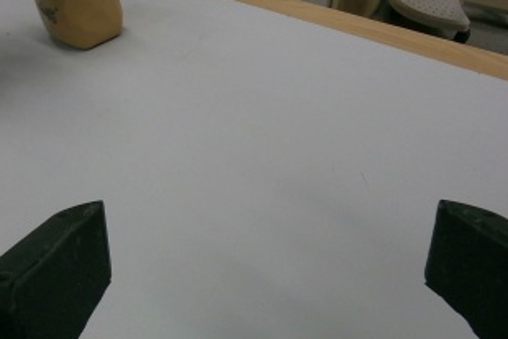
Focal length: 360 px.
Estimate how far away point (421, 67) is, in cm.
32.7
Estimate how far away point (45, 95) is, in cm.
30.2
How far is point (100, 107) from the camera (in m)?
0.29
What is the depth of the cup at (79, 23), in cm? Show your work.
True span ≈ 7.1 cm
Edge pixels: (45, 23), (122, 23)
Apparent span = 122 − 45 = 77 px
Depth = focal length × true span ÷ apparent span = 360 × 7.1 ÷ 77 = 33.2 cm
